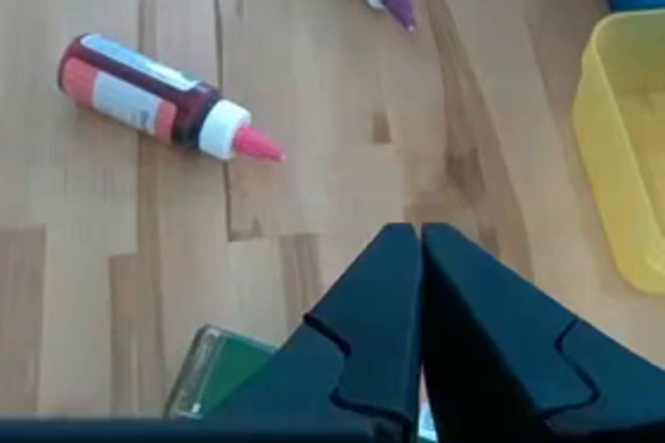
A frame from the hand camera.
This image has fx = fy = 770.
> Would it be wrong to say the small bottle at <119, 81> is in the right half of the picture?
yes
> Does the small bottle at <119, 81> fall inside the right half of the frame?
no
